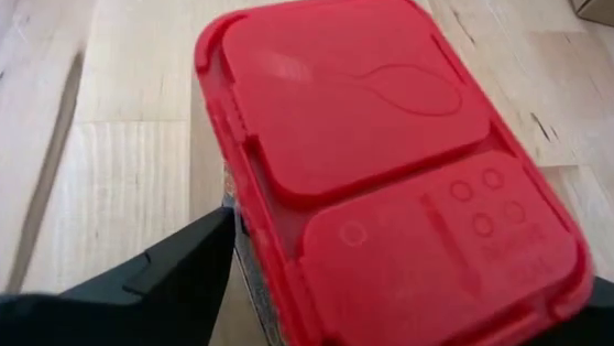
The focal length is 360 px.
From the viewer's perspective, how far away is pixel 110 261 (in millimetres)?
116

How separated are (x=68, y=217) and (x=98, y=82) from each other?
0.190 feet

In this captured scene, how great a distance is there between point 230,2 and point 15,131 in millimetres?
108

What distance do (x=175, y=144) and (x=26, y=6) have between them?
0.10 metres

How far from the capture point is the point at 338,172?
6.0 centimetres

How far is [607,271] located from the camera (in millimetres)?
144

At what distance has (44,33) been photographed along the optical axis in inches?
5.89

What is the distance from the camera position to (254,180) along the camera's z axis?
6.1 centimetres

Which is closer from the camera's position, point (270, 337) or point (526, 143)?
point (270, 337)

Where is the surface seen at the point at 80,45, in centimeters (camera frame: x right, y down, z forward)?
(-9.8, -5.5, 15.0)

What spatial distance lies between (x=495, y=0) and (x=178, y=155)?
7.83 inches

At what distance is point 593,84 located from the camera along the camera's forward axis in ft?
0.62

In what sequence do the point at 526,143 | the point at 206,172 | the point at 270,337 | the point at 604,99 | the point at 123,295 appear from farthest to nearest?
the point at 604,99 > the point at 526,143 > the point at 206,172 > the point at 270,337 > the point at 123,295

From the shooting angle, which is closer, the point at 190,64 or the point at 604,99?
the point at 190,64

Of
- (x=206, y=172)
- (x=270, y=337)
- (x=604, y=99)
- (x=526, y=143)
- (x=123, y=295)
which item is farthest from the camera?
(x=604, y=99)

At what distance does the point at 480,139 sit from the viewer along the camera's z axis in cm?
6.5

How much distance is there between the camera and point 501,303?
0.177ft

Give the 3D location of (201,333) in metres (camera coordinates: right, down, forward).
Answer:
(-0.024, 0.036, 0.080)

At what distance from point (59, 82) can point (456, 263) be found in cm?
15.8

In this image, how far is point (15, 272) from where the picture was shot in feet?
0.36

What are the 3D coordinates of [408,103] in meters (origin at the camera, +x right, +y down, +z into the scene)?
(0.019, -0.013, 0.067)

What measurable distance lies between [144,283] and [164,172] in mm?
79

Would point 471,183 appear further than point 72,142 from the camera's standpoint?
No
